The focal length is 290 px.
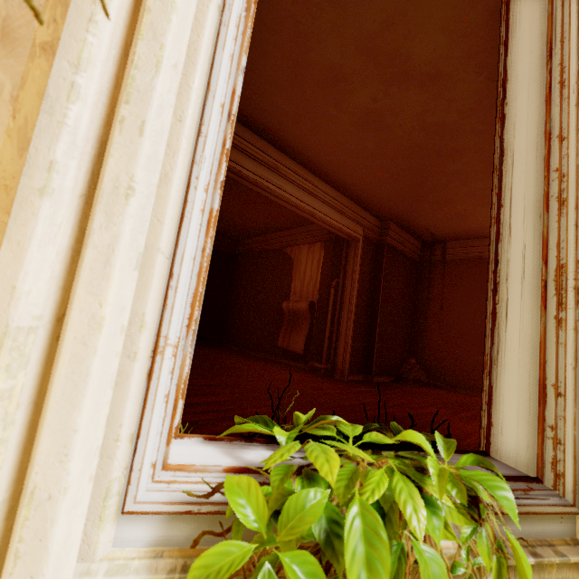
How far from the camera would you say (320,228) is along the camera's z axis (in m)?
7.71

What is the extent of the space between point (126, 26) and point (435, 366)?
8.43m

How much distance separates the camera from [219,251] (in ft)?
34.0

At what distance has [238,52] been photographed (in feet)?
2.47

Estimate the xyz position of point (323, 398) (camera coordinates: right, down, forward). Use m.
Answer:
(0.49, 1.58, 4.19)

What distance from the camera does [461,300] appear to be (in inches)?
291

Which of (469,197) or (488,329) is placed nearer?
(488,329)

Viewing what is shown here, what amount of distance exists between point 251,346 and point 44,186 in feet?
29.0

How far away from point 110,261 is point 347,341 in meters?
6.12

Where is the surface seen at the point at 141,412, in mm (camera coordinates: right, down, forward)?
(-289, 241, 565)

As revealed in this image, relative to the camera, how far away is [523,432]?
92cm

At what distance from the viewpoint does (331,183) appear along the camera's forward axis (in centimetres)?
569

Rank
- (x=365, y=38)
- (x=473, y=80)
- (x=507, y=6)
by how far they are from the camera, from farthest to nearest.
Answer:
(x=473, y=80) > (x=365, y=38) > (x=507, y=6)

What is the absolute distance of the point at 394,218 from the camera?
6.88 meters

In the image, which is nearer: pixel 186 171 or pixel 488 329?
pixel 186 171

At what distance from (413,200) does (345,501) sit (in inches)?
247

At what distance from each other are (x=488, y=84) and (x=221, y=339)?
9420 mm

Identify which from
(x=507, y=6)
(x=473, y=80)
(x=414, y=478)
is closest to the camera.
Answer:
(x=414, y=478)

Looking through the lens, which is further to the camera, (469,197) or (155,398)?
(469,197)

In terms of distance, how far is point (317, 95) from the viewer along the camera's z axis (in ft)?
11.9

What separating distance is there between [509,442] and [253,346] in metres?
8.26

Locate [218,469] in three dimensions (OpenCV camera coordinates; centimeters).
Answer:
(-16, 40, 64)

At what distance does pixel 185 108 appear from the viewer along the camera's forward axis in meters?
0.63
